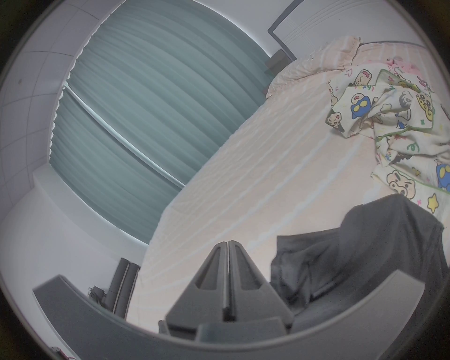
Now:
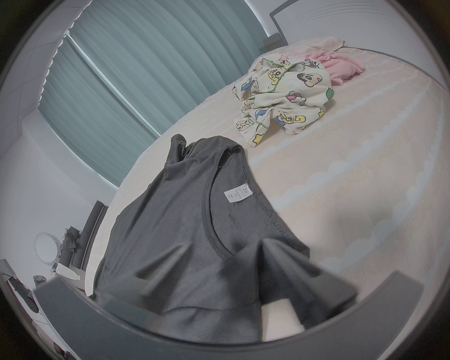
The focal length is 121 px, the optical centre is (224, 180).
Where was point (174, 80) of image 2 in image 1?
[188, 122]
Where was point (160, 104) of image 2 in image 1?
[177, 151]
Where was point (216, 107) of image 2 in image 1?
[272, 145]
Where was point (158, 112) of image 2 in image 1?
[176, 160]
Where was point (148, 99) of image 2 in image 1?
[163, 147]
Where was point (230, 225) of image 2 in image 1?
out of view
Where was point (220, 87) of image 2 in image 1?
[238, 121]
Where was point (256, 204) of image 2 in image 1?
out of view
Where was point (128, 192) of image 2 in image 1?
[163, 279]
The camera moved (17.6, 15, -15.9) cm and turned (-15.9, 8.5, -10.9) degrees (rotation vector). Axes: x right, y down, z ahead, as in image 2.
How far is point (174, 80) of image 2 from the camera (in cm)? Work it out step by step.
Match in image 1: (188, 122)
Lens distortion: too large to triangulate
Depth by eye: about 105.1 cm
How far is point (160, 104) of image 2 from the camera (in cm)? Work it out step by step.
Match in image 1: (177, 151)
Lens distortion: too large to triangulate
Depth by eye: about 121.2 cm
